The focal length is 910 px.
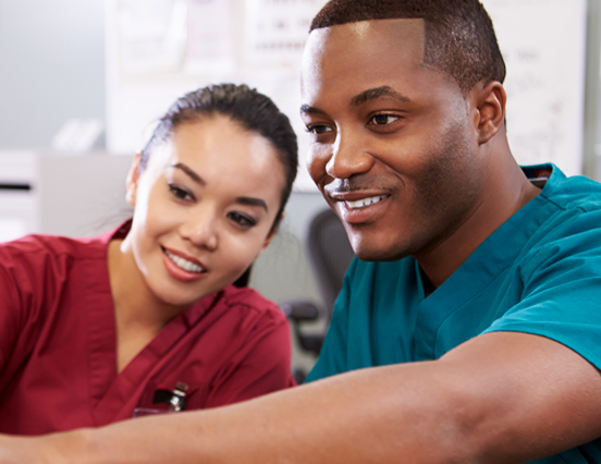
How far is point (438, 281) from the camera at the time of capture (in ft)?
3.35

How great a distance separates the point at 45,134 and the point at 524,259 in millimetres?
3096

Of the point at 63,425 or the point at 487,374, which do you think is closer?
the point at 487,374

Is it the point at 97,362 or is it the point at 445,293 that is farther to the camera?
the point at 97,362

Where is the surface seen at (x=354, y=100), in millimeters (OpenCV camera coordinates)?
(51, -125, 885)

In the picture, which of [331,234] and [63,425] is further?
[331,234]

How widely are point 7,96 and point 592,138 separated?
94.9 inches

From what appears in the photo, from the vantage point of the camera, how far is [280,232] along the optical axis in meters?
1.44

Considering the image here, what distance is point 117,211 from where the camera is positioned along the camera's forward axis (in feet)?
4.69

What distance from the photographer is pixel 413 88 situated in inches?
34.7

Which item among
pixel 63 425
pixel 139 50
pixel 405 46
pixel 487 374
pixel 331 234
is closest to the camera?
pixel 487 374

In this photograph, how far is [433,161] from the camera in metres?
0.90

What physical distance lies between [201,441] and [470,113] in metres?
0.55

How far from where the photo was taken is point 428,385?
0.56 m

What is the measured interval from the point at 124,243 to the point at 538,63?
1643 millimetres

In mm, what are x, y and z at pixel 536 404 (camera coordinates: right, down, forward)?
(156, 115, 607)

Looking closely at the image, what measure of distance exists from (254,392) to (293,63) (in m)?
2.00

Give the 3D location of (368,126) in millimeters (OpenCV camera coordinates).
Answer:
(66, -102, 900)

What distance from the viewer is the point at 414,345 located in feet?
3.28

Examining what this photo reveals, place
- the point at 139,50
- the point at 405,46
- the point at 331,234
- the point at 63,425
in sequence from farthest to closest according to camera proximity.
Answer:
the point at 139,50, the point at 331,234, the point at 63,425, the point at 405,46

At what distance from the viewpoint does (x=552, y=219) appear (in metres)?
0.90

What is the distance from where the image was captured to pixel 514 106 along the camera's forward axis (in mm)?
2580

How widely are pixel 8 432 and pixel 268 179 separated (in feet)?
1.51
